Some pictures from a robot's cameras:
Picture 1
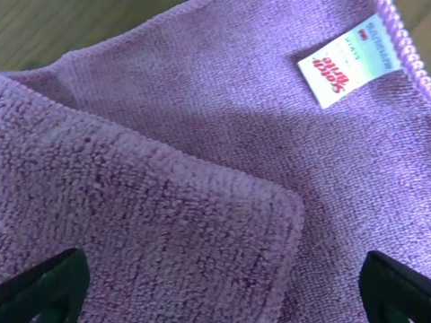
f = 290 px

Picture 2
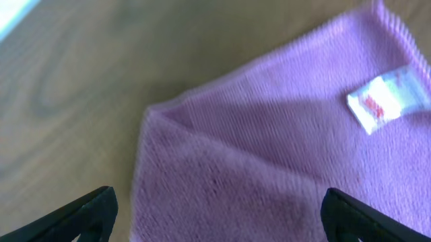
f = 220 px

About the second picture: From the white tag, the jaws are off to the left as seen in the photo.
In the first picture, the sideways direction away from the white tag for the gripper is left.
